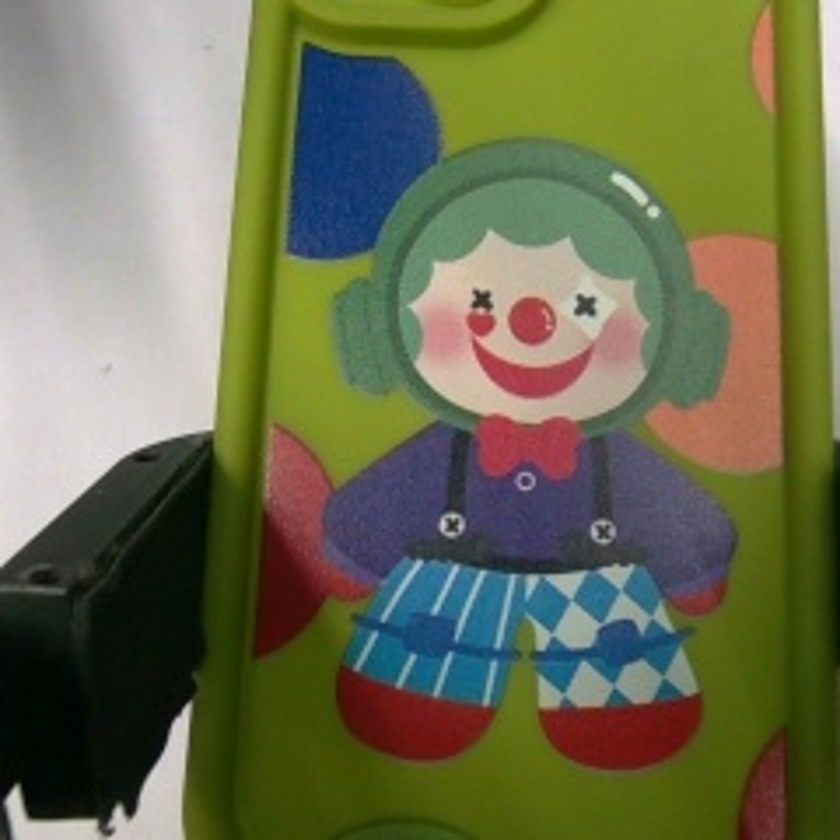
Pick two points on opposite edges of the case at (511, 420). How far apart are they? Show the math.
Actual span ≈ 6.5 cm
Edges: (218, 420), (827, 420)
Span in pixels = 827 - 218 = 609 px
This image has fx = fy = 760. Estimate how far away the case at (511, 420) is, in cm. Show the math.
Depth = focal length × actual span / span in pixels = 760 × 6.5 / 609 = 8.1 cm
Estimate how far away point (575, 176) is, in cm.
8.6
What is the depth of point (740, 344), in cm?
8.3
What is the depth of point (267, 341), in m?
0.08
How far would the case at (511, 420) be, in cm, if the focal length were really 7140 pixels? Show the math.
Depth = focal length × actual span / span in pixels = 7140 × 6.5 / 609 = 76.2 cm
